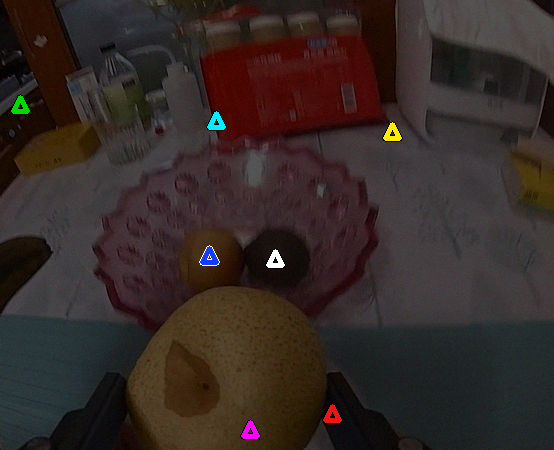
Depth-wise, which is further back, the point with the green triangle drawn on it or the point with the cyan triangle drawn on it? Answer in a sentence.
Looking at the point with the green triangle drawn on it and the point with the cyan triangle drawn on it, the one further back is the point with the green triangle drawn on it.
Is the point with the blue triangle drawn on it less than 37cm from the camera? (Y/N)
Y
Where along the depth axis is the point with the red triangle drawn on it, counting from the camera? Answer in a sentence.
Along the camera's viewing axis, the point with the red triangle drawn on it is 9.5cm out.
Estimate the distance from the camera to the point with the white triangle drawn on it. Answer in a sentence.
The point with the white triangle drawn on it is at a depth of 29.5cm.
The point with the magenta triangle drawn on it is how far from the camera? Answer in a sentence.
From where the picture was taken, the point with the magenta triangle drawn on it is about 8.1cm away.
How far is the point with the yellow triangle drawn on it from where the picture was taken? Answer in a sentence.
From the lens, the point with the yellow triangle drawn on it is about 57.0cm away.
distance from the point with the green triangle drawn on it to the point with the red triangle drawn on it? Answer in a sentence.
Taking depth into account, the point with the green triangle drawn on it and the point with the red triangle drawn on it are 190.6cm apart.
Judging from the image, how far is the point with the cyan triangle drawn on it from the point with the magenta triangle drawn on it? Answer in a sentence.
From the point with the cyan triangle drawn on it to the point with the magenta triangle drawn on it it is 49.7cm.
